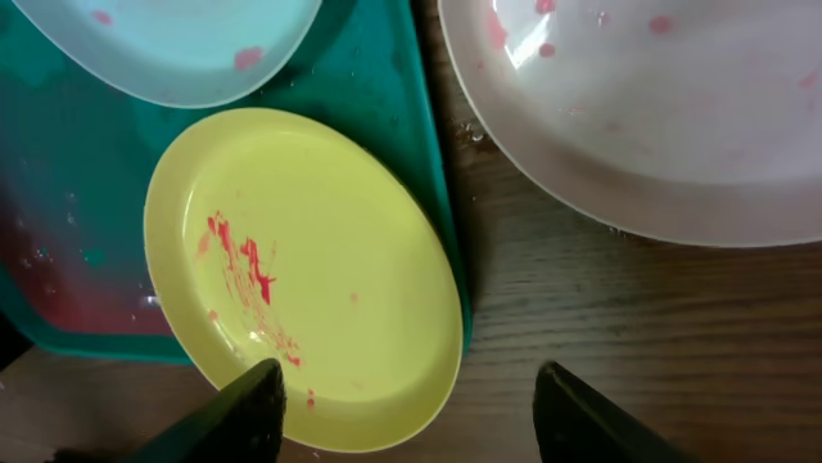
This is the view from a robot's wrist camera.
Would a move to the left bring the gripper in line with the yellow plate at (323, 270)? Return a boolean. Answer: true
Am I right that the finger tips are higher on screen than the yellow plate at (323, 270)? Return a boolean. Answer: false
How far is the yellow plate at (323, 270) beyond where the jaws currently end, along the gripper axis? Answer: approximately 4.7 in
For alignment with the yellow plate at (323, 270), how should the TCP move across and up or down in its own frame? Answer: 1.8 in to the left, 1.6 in down
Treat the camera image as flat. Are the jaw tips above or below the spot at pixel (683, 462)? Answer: above
